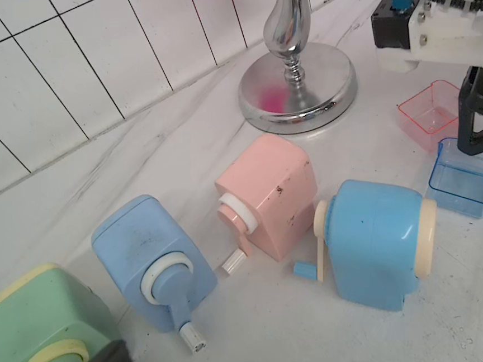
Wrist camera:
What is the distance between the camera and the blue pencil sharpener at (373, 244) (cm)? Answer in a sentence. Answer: The camera sees the blue pencil sharpener at (373, 244) at a depth of 22.8 cm.
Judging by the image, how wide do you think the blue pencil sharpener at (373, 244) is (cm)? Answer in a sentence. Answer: Side to side, the width of the blue pencil sharpener at (373, 244) is about 7.7 cm.
